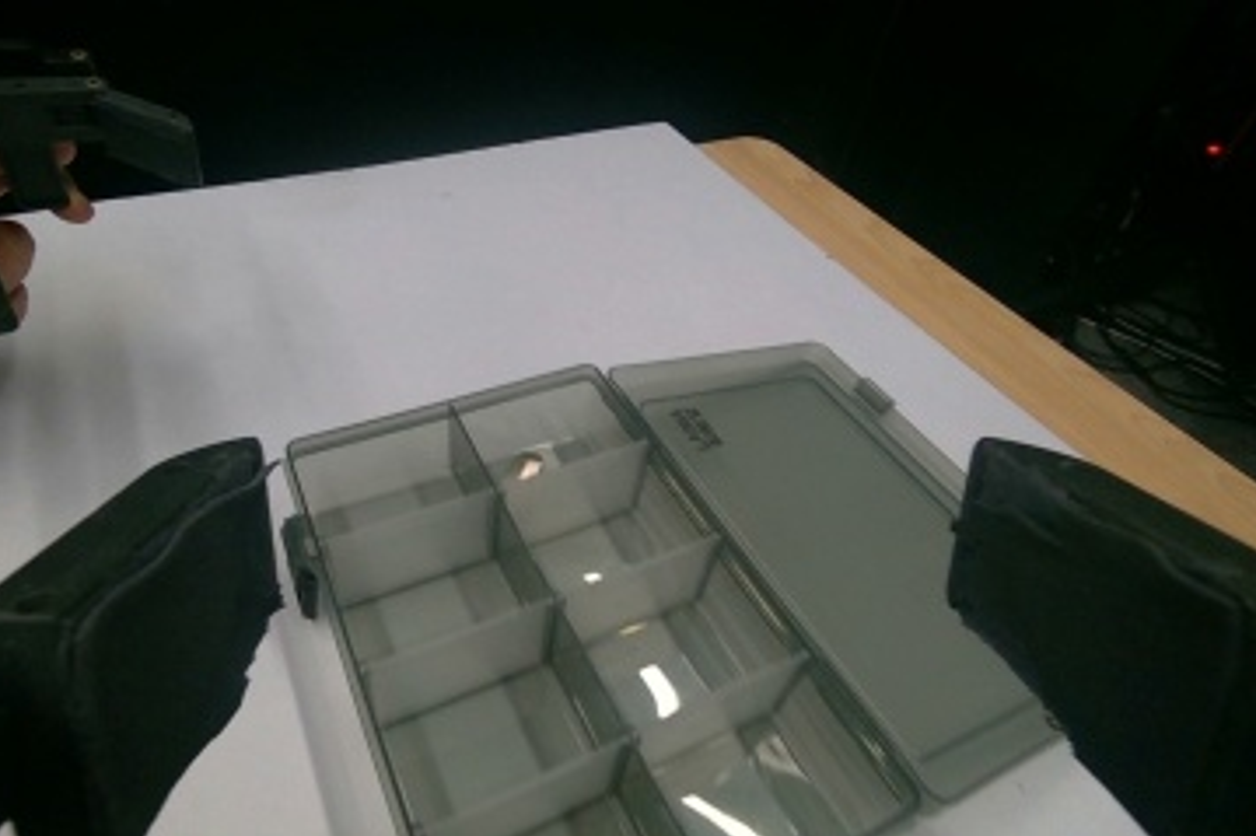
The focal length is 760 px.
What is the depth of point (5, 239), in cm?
31.1
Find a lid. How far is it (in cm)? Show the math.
Position in the image: (830, 487)
Endpoints: (733, 354), (1026, 750)
Span in the image = √((1026 − 733)² + (750 − 354)²) = 493 px
Physical span ≈ 19.7 cm
Depth = focal length × physical span ÷ span in the image = 760 × 19.7 ÷ 493 = 30.4 cm
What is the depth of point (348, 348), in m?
0.384
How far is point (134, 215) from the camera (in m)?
0.455
